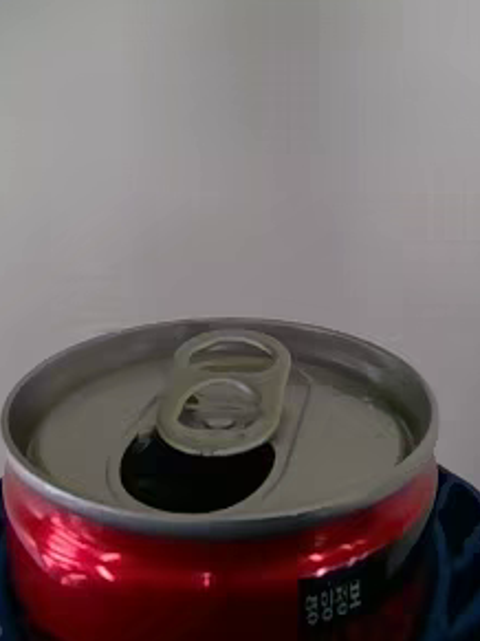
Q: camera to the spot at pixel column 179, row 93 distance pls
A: 21 cm.
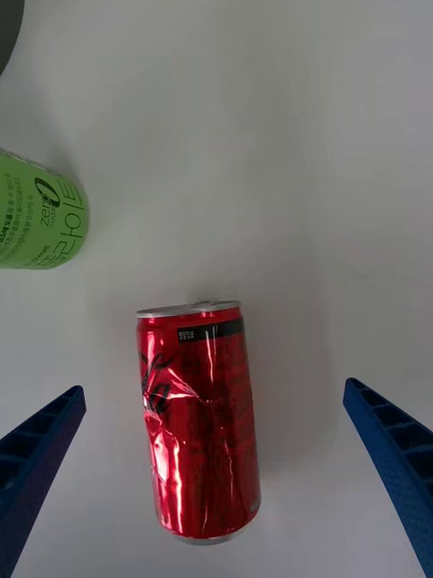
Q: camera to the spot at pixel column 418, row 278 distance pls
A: 17 cm.
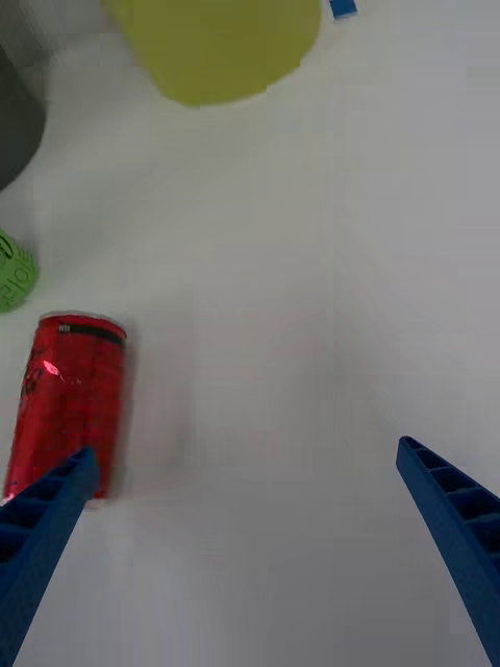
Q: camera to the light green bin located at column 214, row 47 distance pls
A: 29 cm.
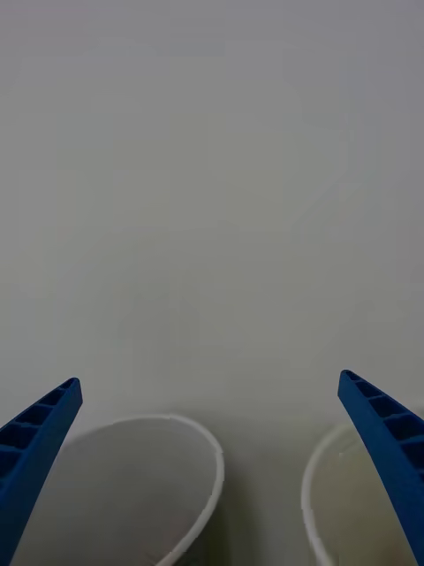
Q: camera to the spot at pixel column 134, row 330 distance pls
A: 38 cm.
